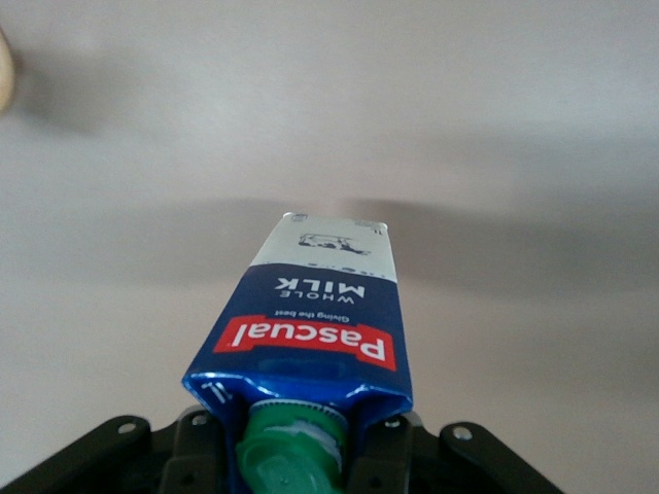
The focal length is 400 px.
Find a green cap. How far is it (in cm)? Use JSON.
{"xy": [289, 453], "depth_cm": 10.5}
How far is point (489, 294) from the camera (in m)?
0.43
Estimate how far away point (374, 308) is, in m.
0.15
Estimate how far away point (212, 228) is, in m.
0.43
